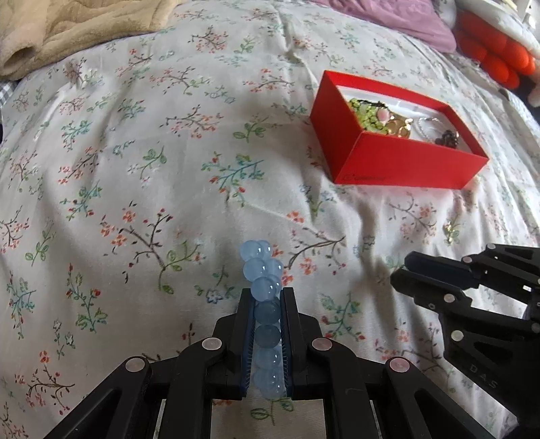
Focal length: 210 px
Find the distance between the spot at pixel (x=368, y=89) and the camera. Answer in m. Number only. 0.206
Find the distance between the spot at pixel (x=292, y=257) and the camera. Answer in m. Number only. 0.155
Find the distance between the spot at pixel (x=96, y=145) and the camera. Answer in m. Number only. 0.192
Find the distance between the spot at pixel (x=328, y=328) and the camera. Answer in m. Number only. 0.137
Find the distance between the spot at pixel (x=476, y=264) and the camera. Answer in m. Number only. 0.120
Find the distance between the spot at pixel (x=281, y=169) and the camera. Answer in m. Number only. 0.186
